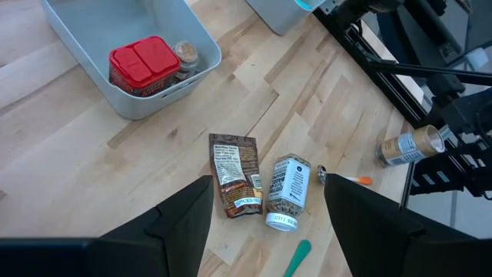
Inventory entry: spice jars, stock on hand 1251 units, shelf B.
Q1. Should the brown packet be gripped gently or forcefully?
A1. Gently

Q2. Does the packet at (234, 176) lie closer than 6 inches to the tips of the claw? Reply YES or NO.
A2. NO

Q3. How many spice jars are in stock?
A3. 1251 units

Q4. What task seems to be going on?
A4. Robot arms seem to be sorting items from a table into bins.

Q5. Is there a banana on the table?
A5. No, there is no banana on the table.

